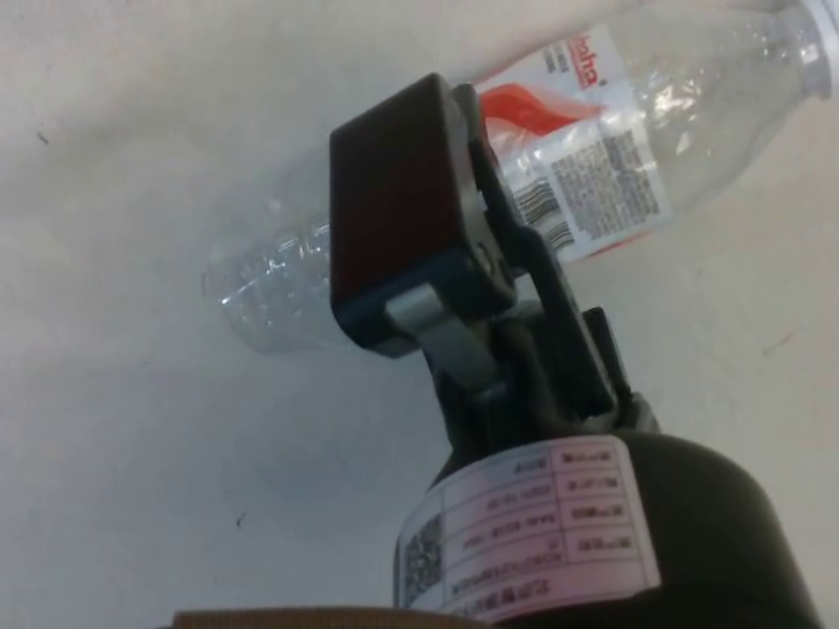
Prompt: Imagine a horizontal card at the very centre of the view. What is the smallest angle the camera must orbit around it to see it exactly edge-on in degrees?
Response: 49

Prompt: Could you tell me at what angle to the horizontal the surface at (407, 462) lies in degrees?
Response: 0

